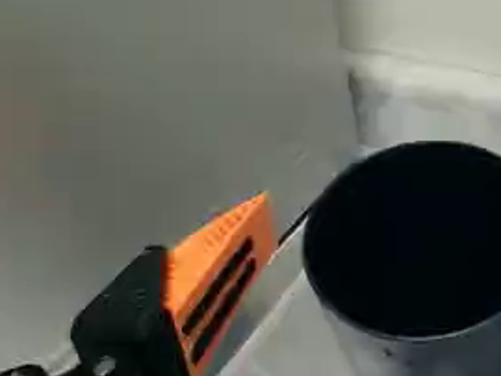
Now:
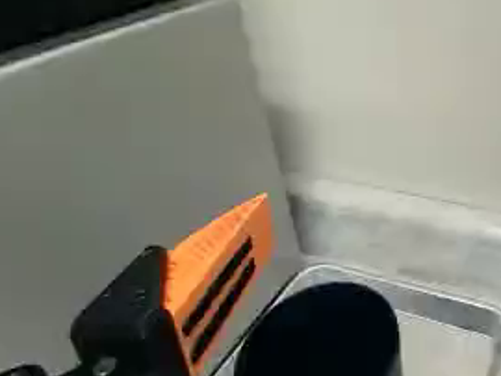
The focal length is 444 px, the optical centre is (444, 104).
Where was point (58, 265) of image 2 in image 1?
[46, 89]
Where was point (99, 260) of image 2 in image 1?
[108, 94]
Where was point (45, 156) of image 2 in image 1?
out of view
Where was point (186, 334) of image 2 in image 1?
on the gripper
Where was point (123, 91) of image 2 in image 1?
out of view
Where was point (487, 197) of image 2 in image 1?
out of view
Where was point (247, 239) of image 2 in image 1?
on the gripper
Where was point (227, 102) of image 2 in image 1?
out of view
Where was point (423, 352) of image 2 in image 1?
out of view
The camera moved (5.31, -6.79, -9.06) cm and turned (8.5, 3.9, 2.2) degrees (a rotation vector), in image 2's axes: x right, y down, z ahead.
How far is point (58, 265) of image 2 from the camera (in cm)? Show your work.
Match in image 1: (46, 89)
Lens distortion: too large to triangulate
Estimated depth: about 25.4 cm
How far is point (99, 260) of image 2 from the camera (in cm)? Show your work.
Match in image 1: (108, 94)
Lens distortion: small
With the camera's turn undone = (108, 94) rotated by (-8.5, -3.9, -2.2) degrees = (55, 176)
Disparity in y = 176 - 260 = -84 px
Pixels from centre = 176 - 104 = 72 px
Depth = (focal length * move down - pixels from centre * move ahead) / disparity = (444 * (-6.79) - 72 * (-9.06)) / (-84) = (-3014.76 - (-652.32)) / (-84) = -2362.44 / (-84) = 28.1 cm
